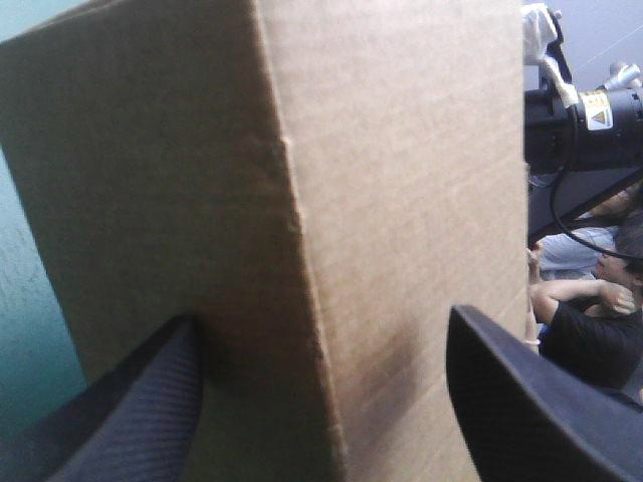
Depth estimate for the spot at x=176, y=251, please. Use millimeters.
115
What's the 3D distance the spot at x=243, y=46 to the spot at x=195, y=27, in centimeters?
1.2
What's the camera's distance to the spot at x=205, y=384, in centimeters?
12.2
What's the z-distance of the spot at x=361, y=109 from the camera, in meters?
0.109
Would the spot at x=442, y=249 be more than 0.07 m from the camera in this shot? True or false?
true
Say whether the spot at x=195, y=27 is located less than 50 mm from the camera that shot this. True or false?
false
